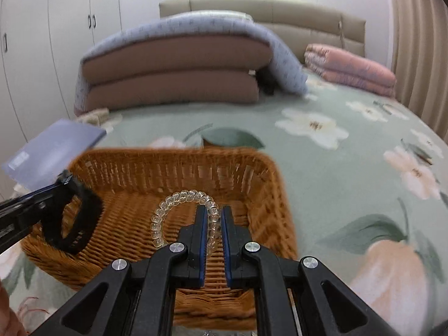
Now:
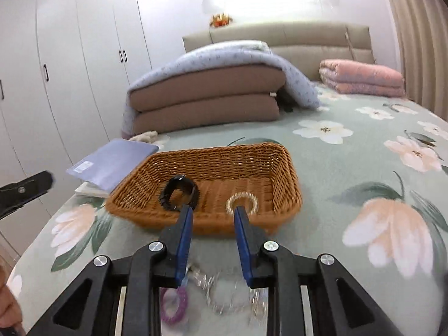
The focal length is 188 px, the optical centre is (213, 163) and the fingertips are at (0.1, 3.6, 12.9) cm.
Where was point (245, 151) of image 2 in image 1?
[211, 158]
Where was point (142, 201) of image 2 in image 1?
[66, 224]
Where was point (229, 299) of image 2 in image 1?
out of view
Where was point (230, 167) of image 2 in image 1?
[187, 179]
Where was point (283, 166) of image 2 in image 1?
[267, 190]
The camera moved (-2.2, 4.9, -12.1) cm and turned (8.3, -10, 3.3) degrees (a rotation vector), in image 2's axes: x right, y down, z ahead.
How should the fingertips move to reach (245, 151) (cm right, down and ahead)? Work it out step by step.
In image 1: (211, 158)
Lens distortion: small
With the camera's turn undone = (211, 158) rotated by (-8.3, 10, -3.3) degrees = (245, 185)
Shift in y = 185 − 151 = 34 px
Pixels from centre = 185 − 163 = 22 px
Depth = (focal length × move down − pixels from centre × move ahead) / shift = (188 × 4.9 − 22 × (-12.1)) / 34 = (921.2 − (-266.2)) / 34 = 1187.4 / 34 = 34.9 cm
Right of the camera = (x − centre x) × depth / focal length = (245 − 213) × 34.9 / 188 = 5.9 cm
Down from the camera = (y − centre y) × depth / focal length = (151 − 163) × 34.9 / 188 = -2.2 cm
Offset = (right, down, depth) − fingertips = (5.9, -2.2, 34.9) − (0.1, 3.6, 12.9) = (5.8, -5.8, 22.0) cm
Between the fingers? no
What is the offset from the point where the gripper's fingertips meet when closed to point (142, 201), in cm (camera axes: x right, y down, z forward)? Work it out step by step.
In image 1: (66, 224)
Lens distortion: too large to triangulate
Depth ≈ 33.0 cm
Right of the camera ≈ -13.3 cm
Down from the camera ≈ 7.2 cm
Offset = (right, down, depth) − fingertips = (-13.3, 7.2, 33.0) − (0.1, 3.6, 12.9) = (-13.4, 3.6, 20.1) cm
Between the fingers? no
